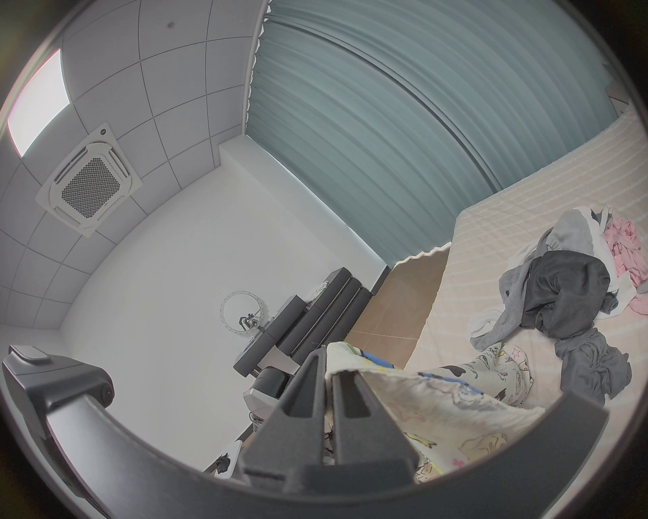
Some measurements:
1. What distance separates the spot at pixel (297,257) from the camera, in m? Just the number.
2.30
2. I'd like to know the distance between the spot at pixel (254,395) and the spot at pixel (339,281). I need it in m. Just the number.
1.87
3. I need to know which is nearer the camera, the spot at pixel (338,304) or the spot at pixel (347,131).
spot at pixel (347,131)
4. Quick one: the spot at pixel (339,281) or the spot at pixel (254,395), which is farther out from the camera?
spot at pixel (339,281)
5. Depth estimate for the spot at pixel (377,154), please. I need it in m. Just the number.
1.35
6. Guess how far the spot at pixel (215,197) is from the lens. I need it in m. Just the number.
2.13
7. Length of the straight line joining the spot at pixel (338,304) and the spot at pixel (215,197), in m? Just the number.
2.18
